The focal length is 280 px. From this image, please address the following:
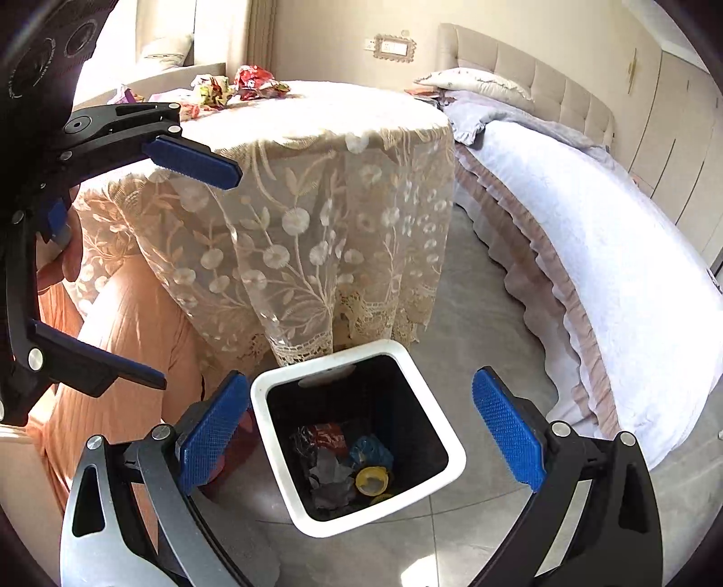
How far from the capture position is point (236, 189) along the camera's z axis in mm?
180

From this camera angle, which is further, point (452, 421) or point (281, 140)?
point (452, 421)

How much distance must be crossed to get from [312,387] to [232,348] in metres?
0.125

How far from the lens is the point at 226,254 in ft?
0.801

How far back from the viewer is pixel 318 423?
1.604 feet

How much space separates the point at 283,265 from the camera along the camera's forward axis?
0.241 meters

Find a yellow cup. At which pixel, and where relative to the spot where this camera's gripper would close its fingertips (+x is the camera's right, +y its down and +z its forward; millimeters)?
(372, 480), offset (20, 284, 280)

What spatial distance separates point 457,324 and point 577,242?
421 millimetres

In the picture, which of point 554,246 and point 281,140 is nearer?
point 281,140

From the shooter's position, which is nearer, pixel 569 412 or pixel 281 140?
pixel 281 140

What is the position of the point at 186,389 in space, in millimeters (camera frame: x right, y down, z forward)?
(-270, 145, 355)

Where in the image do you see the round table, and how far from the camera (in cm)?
(316, 181), 20.8 cm

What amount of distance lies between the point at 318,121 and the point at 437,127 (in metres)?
0.158

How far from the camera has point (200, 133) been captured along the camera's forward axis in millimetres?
202

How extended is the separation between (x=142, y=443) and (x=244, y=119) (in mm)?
306

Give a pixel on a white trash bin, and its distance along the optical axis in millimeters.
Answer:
(271, 434), 270 millimeters

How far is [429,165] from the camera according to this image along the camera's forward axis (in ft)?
1.018

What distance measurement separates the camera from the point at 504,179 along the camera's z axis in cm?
84.8

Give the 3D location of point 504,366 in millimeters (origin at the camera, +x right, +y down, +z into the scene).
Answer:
(403, 196, 686)

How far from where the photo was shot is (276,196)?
0.652 feet

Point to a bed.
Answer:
(610,253)
